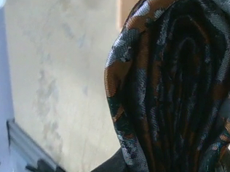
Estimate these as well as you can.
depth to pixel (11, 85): 77.2cm.
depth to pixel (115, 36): 39.3cm.
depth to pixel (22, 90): 71.4cm.
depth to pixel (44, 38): 56.9cm.
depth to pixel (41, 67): 60.4cm.
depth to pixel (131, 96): 9.2cm.
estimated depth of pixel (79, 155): 54.0cm.
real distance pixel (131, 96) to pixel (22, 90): 65.1cm.
